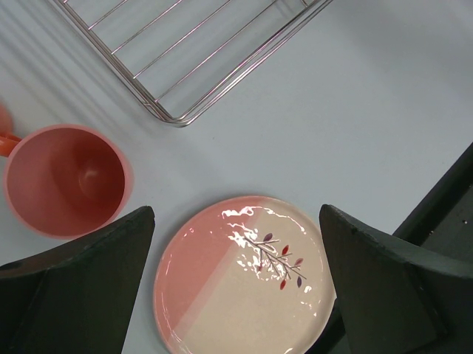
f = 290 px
The side of the image the cream-and-pink plate at 244,285 must move toward to reach the orange cup is the left.
The answer for where the cream-and-pink plate at 244,285 is vertically in the image relative to the orange cup is down.
